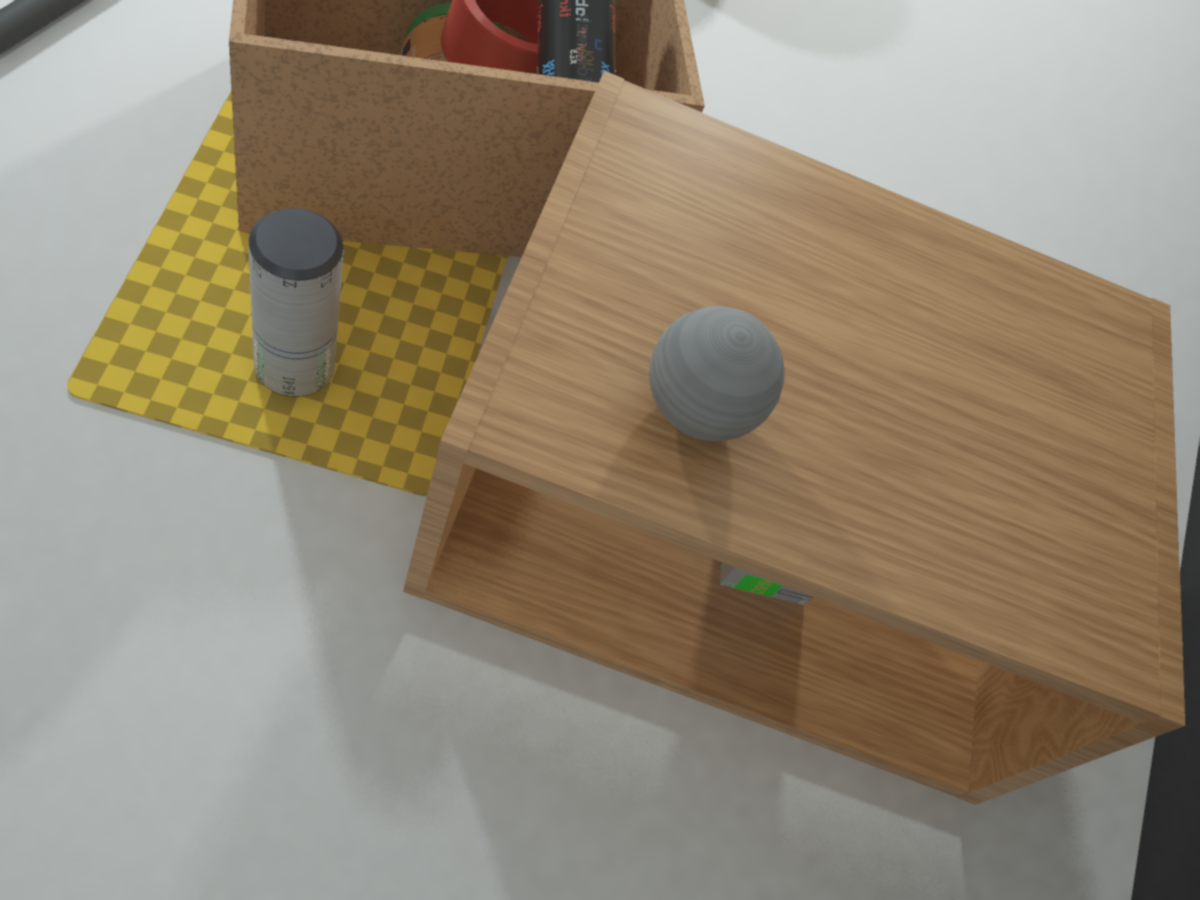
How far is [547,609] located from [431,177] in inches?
12.21

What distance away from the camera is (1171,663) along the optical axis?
549 millimetres

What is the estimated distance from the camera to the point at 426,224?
0.778 meters

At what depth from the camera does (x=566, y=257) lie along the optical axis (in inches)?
22.90

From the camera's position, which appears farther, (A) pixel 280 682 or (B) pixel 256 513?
(B) pixel 256 513

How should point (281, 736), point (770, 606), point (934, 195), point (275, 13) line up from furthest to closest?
point (934, 195)
point (275, 13)
point (770, 606)
point (281, 736)

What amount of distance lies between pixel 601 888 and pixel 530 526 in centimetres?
22.5

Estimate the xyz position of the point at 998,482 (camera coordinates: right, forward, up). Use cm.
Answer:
(21.9, 58.1, -1.8)

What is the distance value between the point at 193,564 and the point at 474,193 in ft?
1.044

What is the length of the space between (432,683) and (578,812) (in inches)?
4.57

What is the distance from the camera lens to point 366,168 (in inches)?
28.49

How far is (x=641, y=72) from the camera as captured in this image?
2.691ft

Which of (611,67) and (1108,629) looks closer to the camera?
(1108,629)

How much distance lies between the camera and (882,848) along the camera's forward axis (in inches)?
26.10

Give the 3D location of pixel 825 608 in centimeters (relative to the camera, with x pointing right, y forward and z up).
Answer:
(15.4, 72.2, -10.8)

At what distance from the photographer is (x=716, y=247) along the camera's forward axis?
0.614 m

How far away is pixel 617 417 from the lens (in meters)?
0.538
